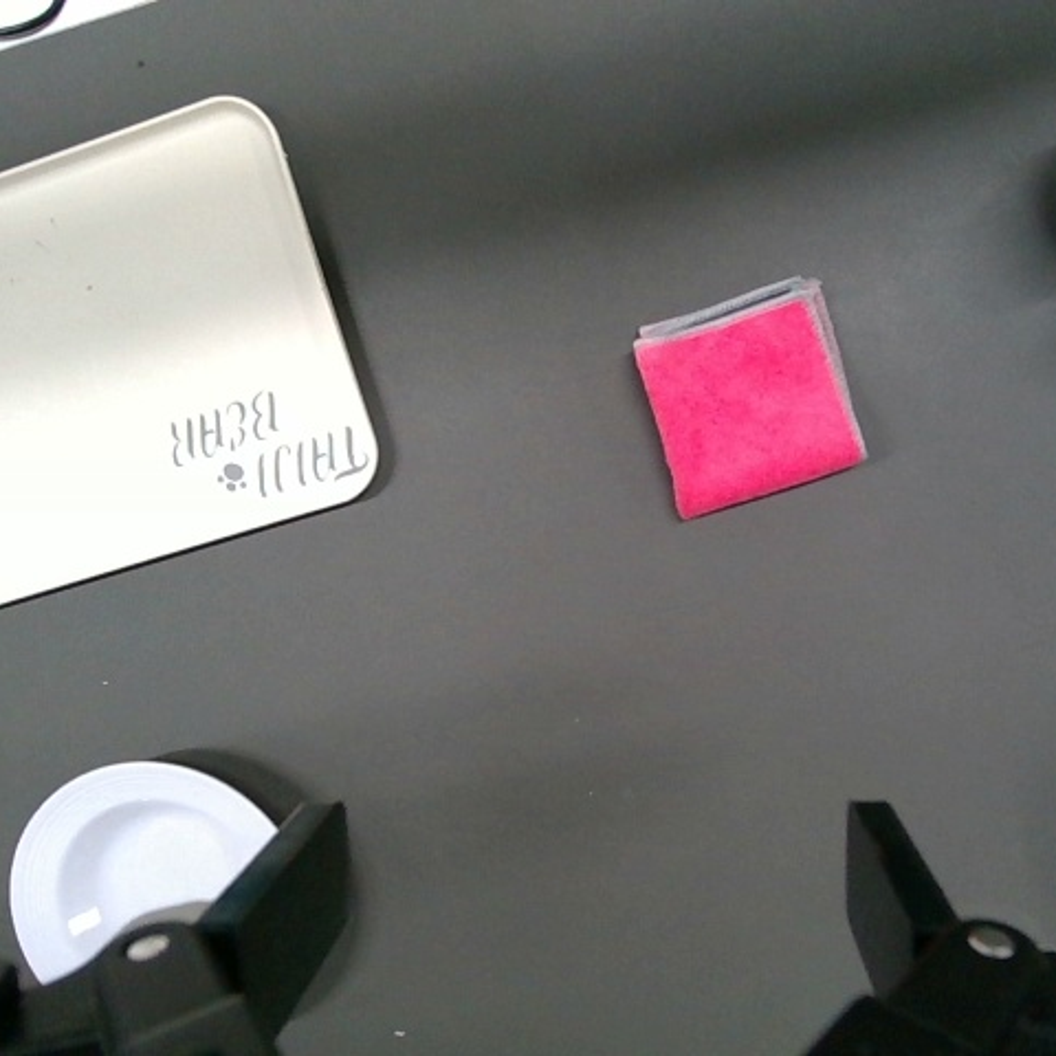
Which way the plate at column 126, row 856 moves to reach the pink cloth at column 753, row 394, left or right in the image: right.
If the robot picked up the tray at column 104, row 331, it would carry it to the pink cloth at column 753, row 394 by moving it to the right in the frame.
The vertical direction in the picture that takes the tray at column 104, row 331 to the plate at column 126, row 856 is down.
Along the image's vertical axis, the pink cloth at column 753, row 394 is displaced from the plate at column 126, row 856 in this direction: up.
